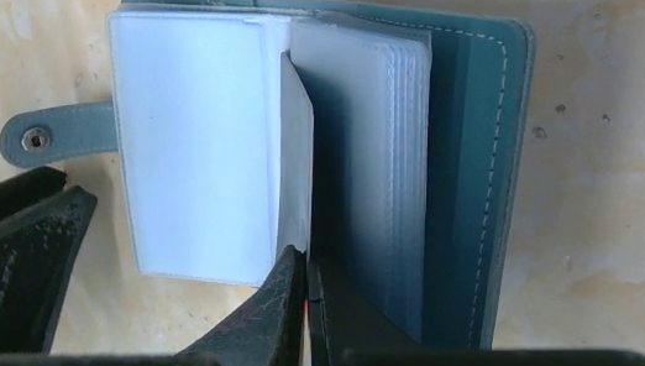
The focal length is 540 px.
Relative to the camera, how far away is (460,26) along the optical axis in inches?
4.66

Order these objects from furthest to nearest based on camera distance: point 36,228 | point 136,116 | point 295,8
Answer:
point 36,228 → point 136,116 → point 295,8

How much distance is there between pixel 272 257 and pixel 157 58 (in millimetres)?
78

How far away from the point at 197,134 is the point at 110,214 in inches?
3.60

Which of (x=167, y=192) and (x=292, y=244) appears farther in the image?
(x=167, y=192)

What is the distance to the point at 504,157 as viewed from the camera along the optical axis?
4.62 inches

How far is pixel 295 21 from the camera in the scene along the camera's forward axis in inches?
5.94

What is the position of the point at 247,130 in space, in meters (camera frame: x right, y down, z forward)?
(-0.024, -0.017, 0.174)

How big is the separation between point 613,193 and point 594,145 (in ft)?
0.04

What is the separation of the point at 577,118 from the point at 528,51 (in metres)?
0.02

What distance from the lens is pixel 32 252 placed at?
20.9 cm

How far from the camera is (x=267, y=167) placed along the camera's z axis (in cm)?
17.8

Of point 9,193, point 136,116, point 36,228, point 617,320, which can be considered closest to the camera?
point 617,320

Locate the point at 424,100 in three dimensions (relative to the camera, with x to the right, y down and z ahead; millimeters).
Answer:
(21, -17, 111)

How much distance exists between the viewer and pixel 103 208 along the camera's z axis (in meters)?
0.25

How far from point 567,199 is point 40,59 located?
22.2 centimetres

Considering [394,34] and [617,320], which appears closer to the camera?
[394,34]

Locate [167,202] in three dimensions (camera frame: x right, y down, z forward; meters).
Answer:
(-0.055, 0.007, 0.191)

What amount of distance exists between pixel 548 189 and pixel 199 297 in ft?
0.49

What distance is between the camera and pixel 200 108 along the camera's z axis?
17.4 centimetres

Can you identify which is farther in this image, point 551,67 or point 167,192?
point 167,192

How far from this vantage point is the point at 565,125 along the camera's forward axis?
0.422 ft

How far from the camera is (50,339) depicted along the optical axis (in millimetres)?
216
